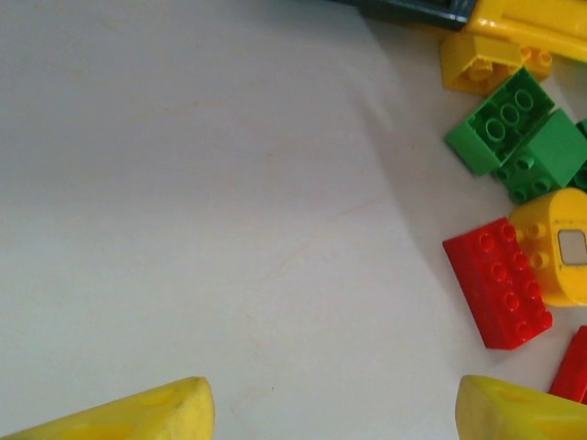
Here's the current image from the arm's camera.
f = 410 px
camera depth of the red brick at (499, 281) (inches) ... 8.0
